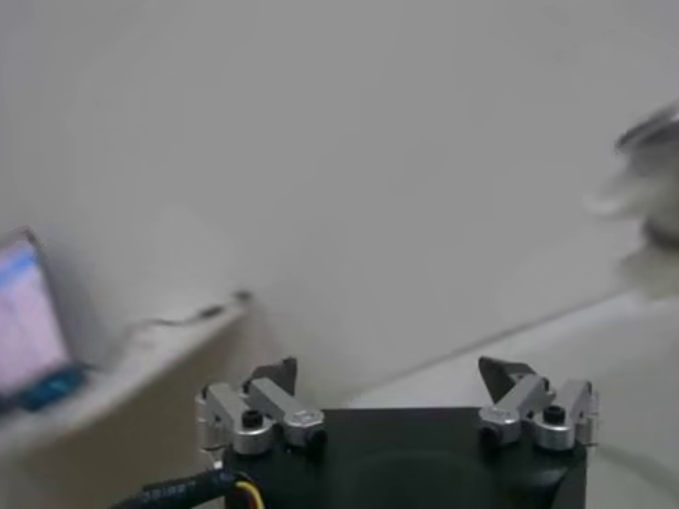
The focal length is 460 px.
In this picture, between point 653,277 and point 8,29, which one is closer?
point 653,277

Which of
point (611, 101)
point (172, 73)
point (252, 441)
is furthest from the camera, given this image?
point (172, 73)

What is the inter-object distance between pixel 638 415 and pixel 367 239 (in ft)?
1.313

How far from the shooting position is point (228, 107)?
2.226 feet

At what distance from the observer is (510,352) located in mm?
595

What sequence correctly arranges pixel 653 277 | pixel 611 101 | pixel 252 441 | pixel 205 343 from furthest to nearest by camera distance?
pixel 205 343
pixel 611 101
pixel 653 277
pixel 252 441

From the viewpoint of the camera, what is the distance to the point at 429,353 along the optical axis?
26.66 inches

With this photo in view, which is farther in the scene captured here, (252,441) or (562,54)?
(562,54)

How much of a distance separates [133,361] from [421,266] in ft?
1.327

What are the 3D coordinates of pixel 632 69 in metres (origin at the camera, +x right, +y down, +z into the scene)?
(0.371, -0.234, 0.551)

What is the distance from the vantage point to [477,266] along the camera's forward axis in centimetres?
64.0

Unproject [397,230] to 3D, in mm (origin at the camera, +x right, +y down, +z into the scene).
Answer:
(85, -35, 656)

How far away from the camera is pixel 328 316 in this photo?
701mm

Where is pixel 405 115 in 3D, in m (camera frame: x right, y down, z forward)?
(0.092, -0.192, 0.624)

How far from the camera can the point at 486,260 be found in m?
0.636

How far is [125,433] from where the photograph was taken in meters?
0.809

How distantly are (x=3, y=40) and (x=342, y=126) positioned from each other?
55.9cm

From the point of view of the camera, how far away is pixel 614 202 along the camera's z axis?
289mm

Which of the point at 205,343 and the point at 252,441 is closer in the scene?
the point at 252,441

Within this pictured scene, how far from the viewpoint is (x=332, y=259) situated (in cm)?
68.5

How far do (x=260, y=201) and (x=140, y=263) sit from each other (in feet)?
0.771

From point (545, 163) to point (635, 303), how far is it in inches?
8.39

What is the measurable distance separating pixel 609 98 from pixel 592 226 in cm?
16.5
